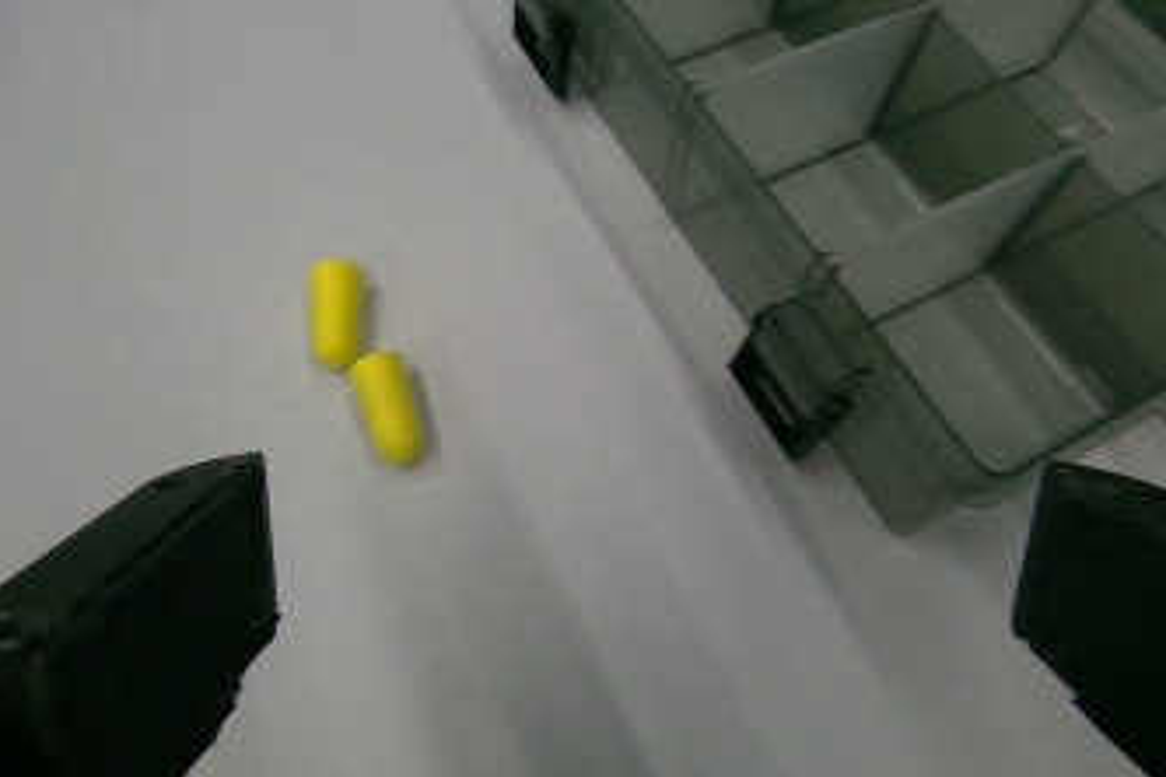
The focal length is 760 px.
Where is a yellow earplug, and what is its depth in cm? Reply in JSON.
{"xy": [379, 372], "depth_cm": 16.5}
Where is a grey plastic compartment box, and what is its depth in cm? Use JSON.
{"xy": [908, 271], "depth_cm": 16.5}
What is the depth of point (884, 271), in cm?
15.8
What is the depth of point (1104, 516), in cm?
7.2
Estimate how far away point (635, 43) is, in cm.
16.8
